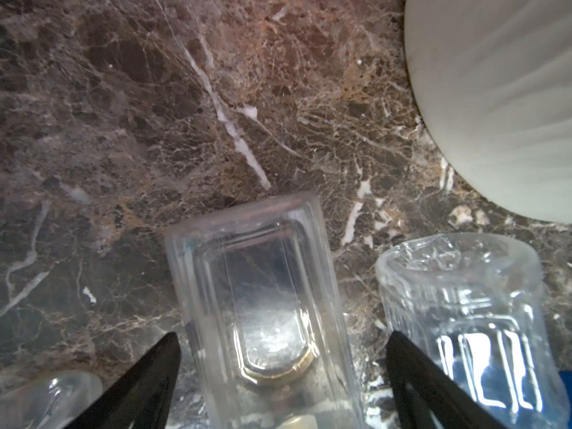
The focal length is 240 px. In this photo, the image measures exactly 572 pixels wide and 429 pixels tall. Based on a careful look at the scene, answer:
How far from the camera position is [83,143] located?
0.123 meters

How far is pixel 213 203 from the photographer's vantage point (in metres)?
0.134

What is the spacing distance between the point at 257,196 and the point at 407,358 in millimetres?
96

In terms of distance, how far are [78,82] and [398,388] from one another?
0.196m

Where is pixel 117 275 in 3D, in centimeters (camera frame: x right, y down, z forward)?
(-9.0, 3.0, 12.8)

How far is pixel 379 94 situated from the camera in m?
0.146

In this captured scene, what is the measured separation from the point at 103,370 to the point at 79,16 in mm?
175

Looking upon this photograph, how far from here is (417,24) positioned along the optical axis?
13.4cm

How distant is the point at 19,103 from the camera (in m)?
0.118

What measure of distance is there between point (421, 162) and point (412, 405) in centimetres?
12.0

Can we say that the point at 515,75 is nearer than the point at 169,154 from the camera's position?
Yes

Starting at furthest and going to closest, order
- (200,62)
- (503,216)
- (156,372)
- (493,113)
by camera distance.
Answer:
(503,216) → (200,62) → (493,113) → (156,372)

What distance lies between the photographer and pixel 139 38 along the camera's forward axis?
0.125 m

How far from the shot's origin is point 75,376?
0.124 meters

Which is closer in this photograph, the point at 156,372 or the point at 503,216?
the point at 156,372

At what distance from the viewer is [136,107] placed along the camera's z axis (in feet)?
0.414

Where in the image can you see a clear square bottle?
(256, 289)

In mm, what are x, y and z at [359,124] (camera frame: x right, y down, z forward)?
(44, -51, 144)
